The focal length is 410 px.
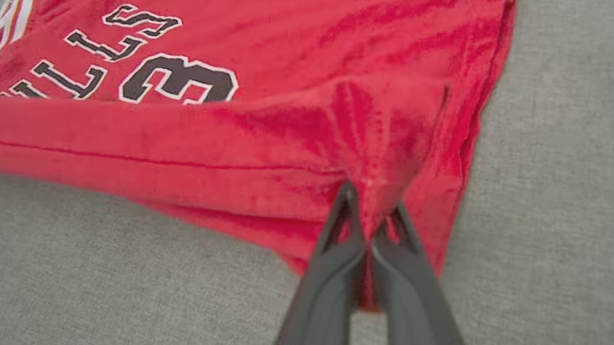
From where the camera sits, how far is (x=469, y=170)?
7.15 inches

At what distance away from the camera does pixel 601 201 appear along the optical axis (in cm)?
16.0

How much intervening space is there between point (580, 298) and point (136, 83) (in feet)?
0.898

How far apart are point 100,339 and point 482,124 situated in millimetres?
209

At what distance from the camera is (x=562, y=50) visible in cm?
20.7

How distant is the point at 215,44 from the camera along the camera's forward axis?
27.8 centimetres

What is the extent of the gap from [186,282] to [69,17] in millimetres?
248

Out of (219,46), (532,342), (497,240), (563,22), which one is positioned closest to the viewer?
(532,342)

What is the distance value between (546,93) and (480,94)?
0.113 feet

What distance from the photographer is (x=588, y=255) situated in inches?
5.96

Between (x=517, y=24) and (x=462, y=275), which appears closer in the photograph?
(x=462, y=275)

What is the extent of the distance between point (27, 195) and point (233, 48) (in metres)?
0.149

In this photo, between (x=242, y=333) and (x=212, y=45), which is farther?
(x=212, y=45)

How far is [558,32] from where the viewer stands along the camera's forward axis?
21.5cm

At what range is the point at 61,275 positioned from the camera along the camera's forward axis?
0.222m

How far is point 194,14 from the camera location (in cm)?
30.7

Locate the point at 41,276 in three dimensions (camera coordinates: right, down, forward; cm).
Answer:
(-13.6, 5.4, 22.6)

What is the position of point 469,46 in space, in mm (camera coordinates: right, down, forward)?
(91, -72, 217)

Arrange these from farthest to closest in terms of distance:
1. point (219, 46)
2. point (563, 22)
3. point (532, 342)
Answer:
point (219, 46) > point (563, 22) > point (532, 342)

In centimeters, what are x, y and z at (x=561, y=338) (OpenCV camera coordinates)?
(9.6, 6.4, 14.2)

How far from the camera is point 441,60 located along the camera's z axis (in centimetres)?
21.8

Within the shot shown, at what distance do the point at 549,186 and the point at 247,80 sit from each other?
0.579 ft

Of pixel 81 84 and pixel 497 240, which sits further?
pixel 81 84
